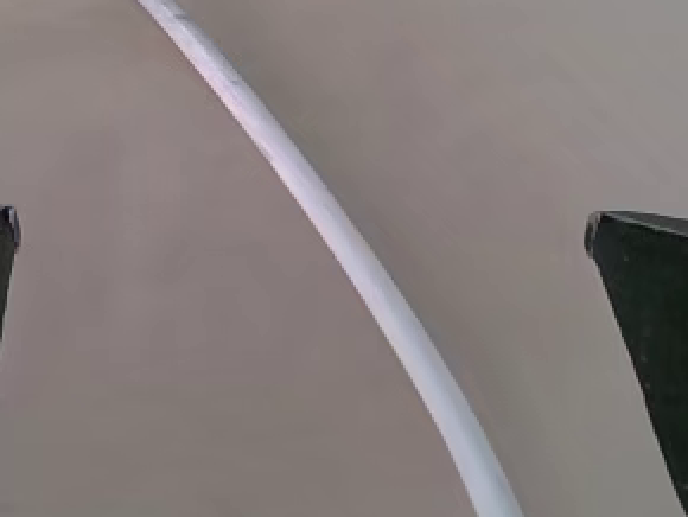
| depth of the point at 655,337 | 10 centimetres. |
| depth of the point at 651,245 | 10 centimetres. |
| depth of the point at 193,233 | 18 centimetres. |
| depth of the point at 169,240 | 18 centimetres. |
